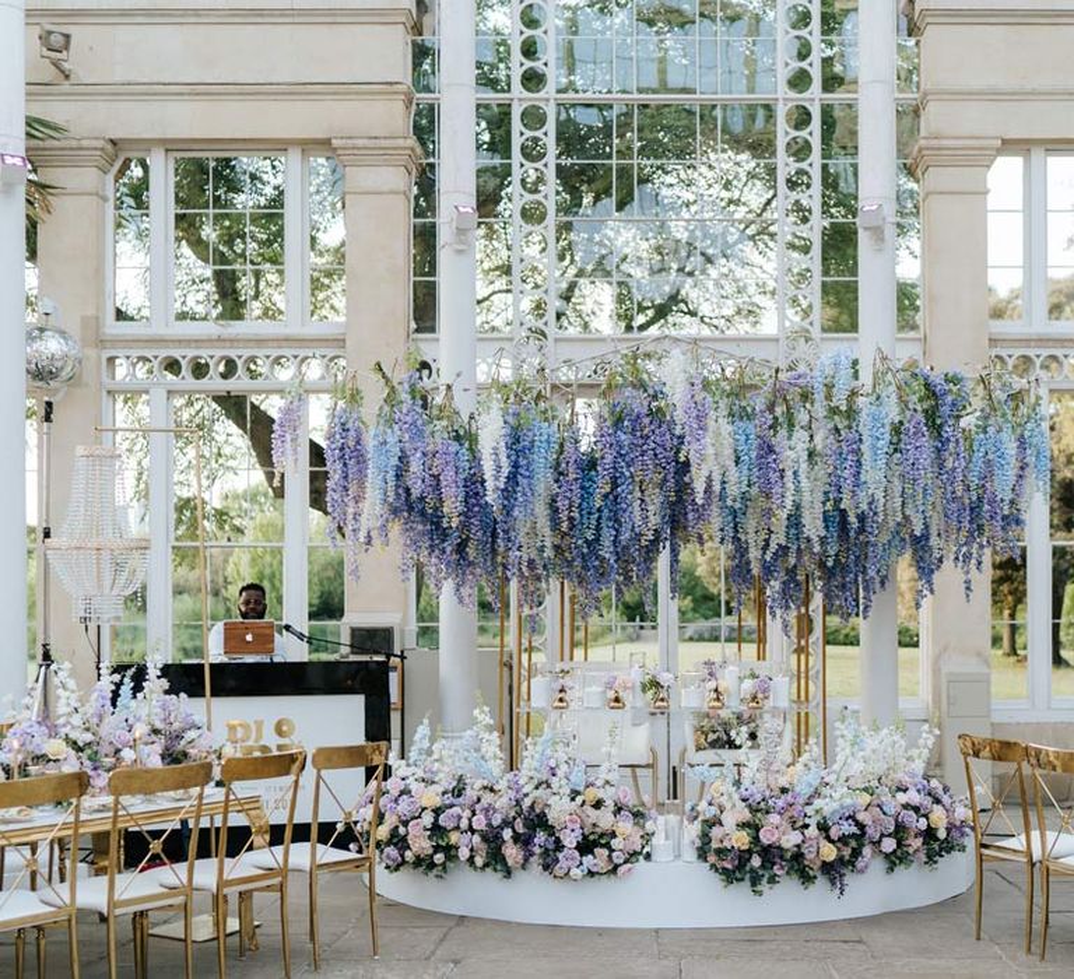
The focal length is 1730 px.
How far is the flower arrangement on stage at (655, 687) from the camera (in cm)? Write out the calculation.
Edges: (657, 670), (657, 711)
Real size ≈ 21.3 cm
Size in pixels = 711 - 670 = 41 px
Distance = focal length × real size / size in pixels = 1730 × 21.3 / 41 = 898.8 cm
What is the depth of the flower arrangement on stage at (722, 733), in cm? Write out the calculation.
Edges: (692, 730), (759, 729)
Real size ≈ 34.8 cm
Size in pixels = √((759 - 692)² + (730 - 729)²) = 67 px
Distance = focal length × real size / size in pixels = 1730 × 34.8 / 67 = 898.6 cm
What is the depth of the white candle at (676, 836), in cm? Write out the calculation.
Edges: (675, 814), (675, 858)
Real size ≈ 18.7 cm
Size in pixels = 858 - 814 = 44 px
Distance = focal length × real size / size in pixels = 1730 × 18.7 / 44 = 735.2 cm
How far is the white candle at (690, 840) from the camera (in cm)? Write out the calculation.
Edges: (686, 819), (686, 862)
Real size ≈ 17.5 cm
Size in pixels = 862 - 819 = 43 px
Distance = focal length × real size / size in pixels = 1730 × 17.5 / 43 = 704.1 cm
